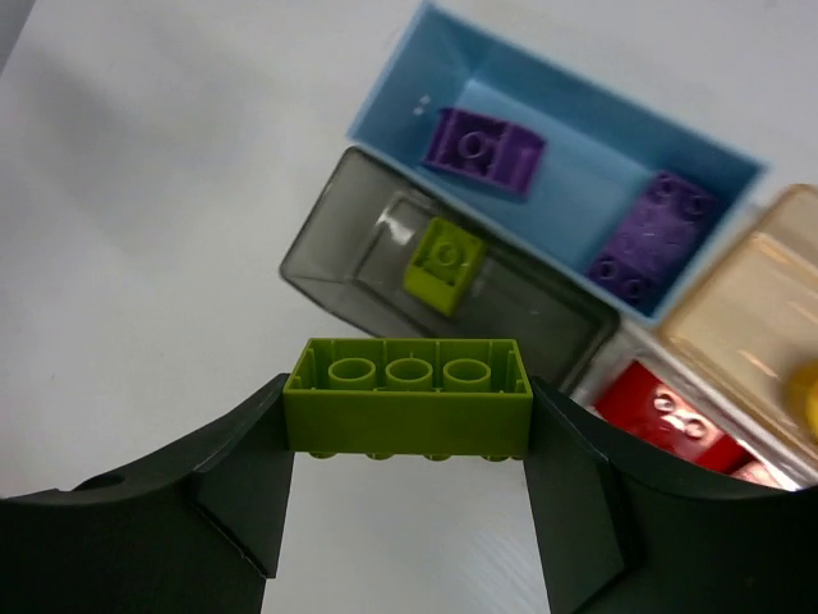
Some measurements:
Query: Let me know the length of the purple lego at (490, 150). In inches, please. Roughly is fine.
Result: 2
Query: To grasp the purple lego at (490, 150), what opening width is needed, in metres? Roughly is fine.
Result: 0.03
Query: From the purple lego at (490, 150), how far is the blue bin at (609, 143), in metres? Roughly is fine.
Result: 0.07
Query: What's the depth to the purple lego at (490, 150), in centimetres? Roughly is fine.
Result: 25
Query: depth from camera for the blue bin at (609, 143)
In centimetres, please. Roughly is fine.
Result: 26
